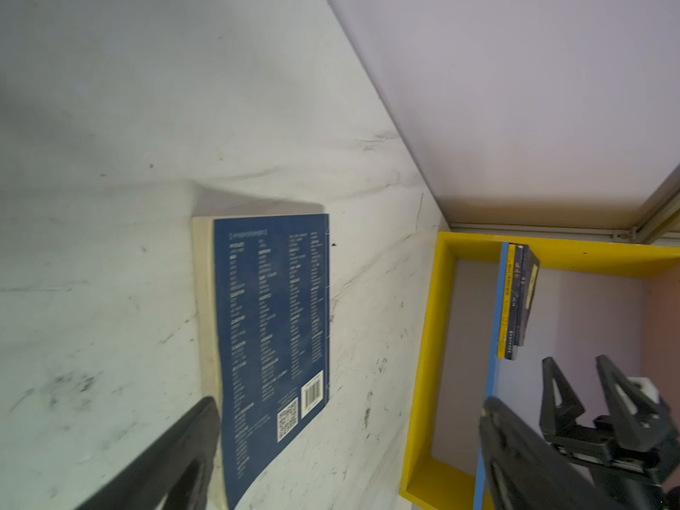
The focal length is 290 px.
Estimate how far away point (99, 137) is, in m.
0.133
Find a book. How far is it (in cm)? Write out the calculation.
Location: (262, 257)
Endpoints: (260, 217), (266, 466)
Size in the image = √((266 - 260)² + (466 - 217)²) = 249 px
Real size ≈ 18.1 cm
Depth = focal length × real size / size in the image = 290 × 18.1 / 249 = 21.1 cm
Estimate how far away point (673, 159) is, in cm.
40.2
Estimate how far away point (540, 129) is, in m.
0.405
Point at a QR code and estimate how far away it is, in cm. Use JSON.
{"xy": [288, 417], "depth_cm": 24.5}
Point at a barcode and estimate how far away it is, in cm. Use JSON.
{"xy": [313, 388], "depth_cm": 27.7}
